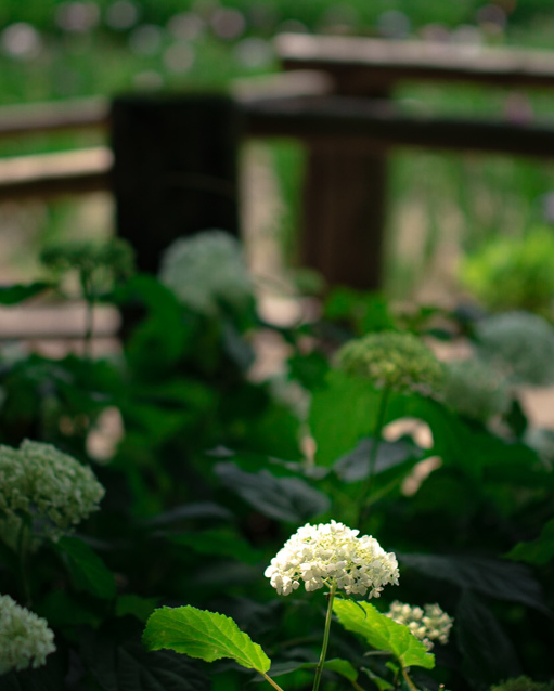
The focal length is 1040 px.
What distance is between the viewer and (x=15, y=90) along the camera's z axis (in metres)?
6.19

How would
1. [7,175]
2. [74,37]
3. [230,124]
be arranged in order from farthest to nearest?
[74,37]
[7,175]
[230,124]

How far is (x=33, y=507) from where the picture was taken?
95 cm

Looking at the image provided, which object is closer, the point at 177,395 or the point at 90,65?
the point at 177,395

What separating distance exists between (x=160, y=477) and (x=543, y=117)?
525cm

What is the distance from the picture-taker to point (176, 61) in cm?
718

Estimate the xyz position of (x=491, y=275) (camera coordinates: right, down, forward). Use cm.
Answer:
(90, -29, 436)

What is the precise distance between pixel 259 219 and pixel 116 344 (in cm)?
297

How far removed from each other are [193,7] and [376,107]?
817 cm

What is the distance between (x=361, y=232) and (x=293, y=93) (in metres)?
0.64

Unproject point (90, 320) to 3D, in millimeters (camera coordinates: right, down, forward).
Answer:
(-257, -34, 1459)

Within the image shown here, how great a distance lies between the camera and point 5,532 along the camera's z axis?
98 centimetres

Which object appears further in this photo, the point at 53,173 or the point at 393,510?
the point at 53,173

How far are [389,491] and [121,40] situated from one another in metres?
9.87

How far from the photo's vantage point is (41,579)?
3.82 ft

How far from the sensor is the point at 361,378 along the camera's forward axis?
119cm

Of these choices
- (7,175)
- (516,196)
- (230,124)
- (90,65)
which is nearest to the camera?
(230,124)

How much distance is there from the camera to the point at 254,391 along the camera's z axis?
1.67 metres

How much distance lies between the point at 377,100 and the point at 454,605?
12.2 ft

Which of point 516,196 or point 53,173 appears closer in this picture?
point 53,173

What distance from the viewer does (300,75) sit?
445 centimetres

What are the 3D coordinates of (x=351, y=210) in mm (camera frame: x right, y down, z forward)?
(307, -550, 4305)

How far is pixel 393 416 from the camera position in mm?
1308
